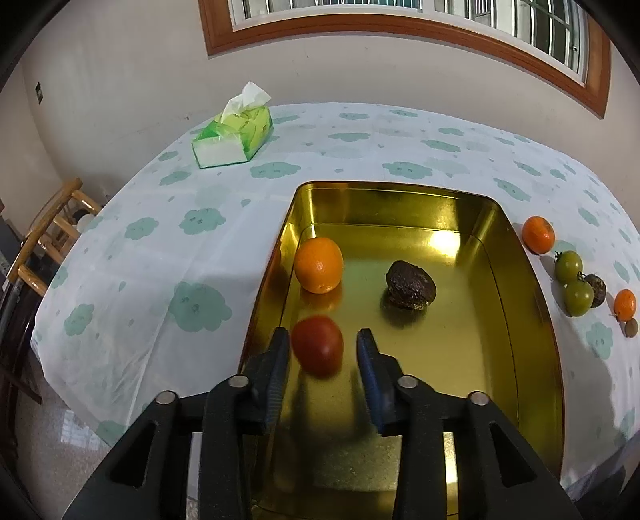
How far from the green tissue box at (234, 133) is the gold-lined red toffee tin at (532, 304) (meters)? 0.385
Quick one: is the red tomato under 0.018 m wide? (yes/no) No.
Work out which of the dark wrinkled fruit and the green tissue box is closer to the camera. dark wrinkled fruit
